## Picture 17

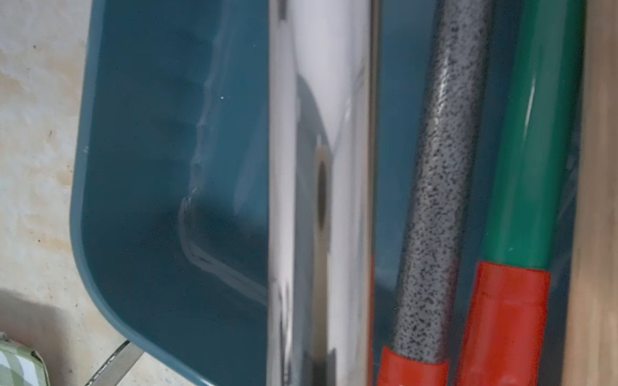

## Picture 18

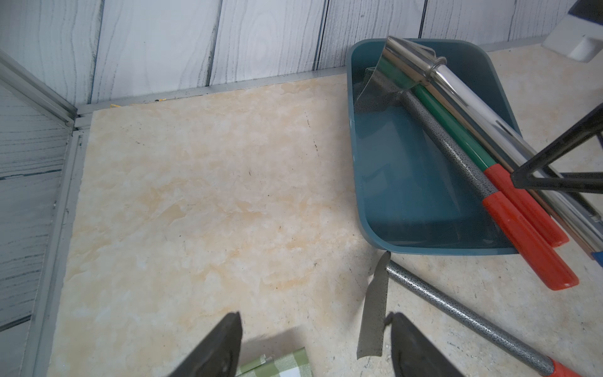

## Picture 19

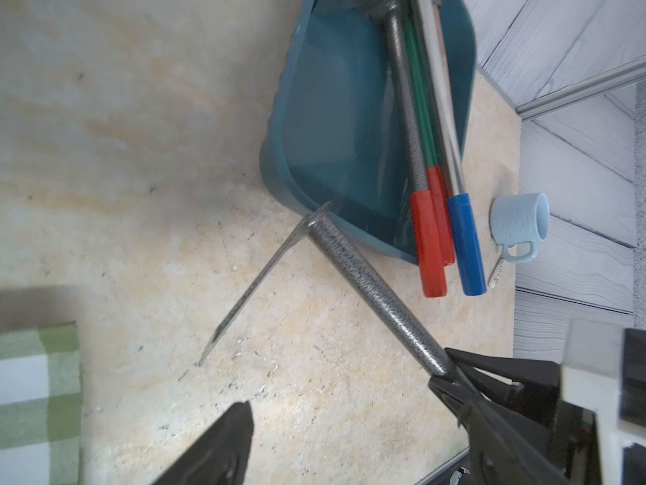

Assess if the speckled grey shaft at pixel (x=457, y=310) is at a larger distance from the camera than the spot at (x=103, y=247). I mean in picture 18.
nope
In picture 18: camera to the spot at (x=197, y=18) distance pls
about 34.8 centimeters
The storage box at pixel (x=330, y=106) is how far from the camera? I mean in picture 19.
about 32.5 centimeters
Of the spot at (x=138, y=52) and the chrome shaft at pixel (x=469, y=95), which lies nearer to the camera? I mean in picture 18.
the chrome shaft at pixel (x=469, y=95)
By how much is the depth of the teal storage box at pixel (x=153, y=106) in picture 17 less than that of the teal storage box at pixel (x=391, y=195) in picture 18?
15.7 centimeters
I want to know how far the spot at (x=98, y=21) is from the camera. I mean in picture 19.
about 21.6 centimeters
